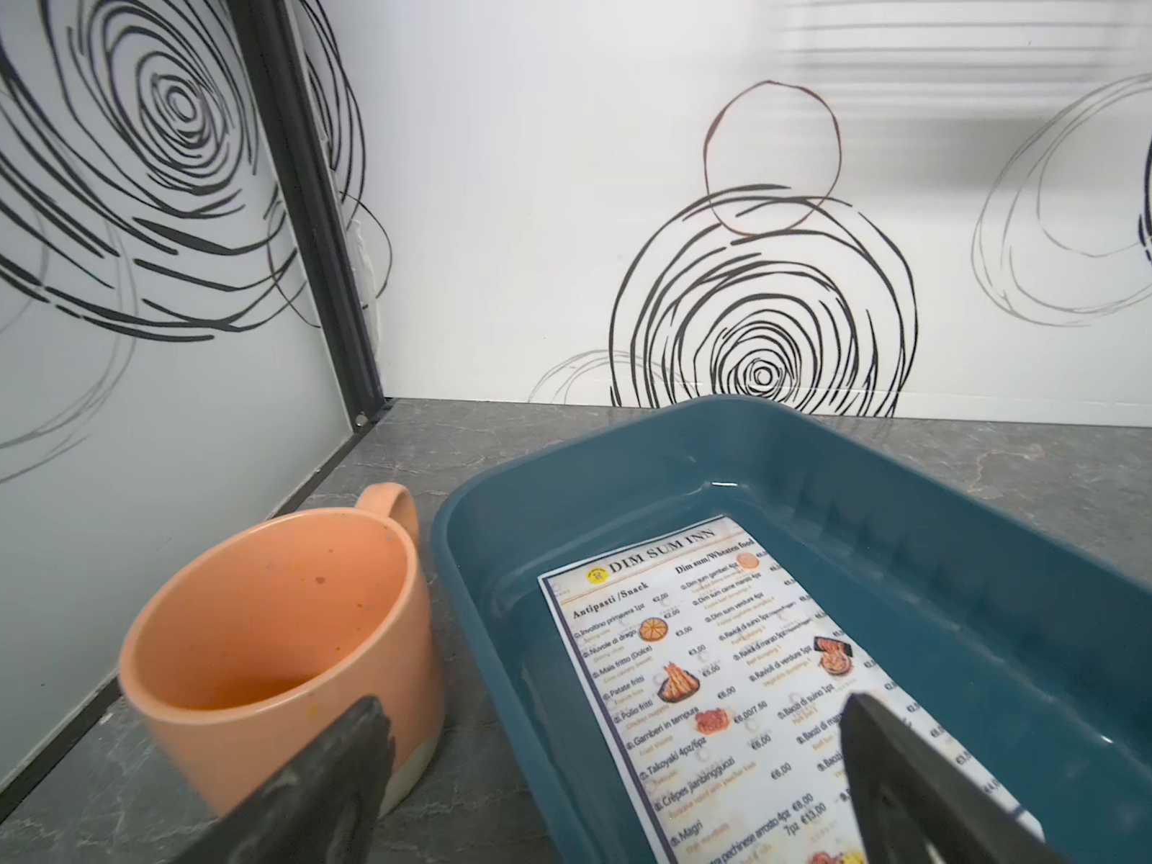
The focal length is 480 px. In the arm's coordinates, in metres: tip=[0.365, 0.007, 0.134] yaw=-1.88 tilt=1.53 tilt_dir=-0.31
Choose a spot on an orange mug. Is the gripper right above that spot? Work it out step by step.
Orange mug: pixel (276, 644)
Going straight down, the gripper lands: below the image
Error right in the image ≈ -0.145 m
Error up in the image ≈ 0.084 m
Image right, in the arm's axes = (cos(yaw), sin(yaw)) = (cos(-1.88), sin(-1.88)) = (-0.304, -0.953)
Image up, in the arm's axes = (-sin(yaw), cos(yaw)) = (0.953, -0.304)
Move = error right × image right + error up × image up = -0.145 × (-0.304, -0.953) + 0.084 × (0.953, -0.304) = (0.124, 0.113) m
Goal = tip + move = (0.365, 0.007) + (0.124, 0.113) = (0.489, 0.120) m
Length of the move = √(0.124² + 0.113²) = 0.168 m
Lined up (within 0.02 m)? 0.168 ≥ 0.02, so no
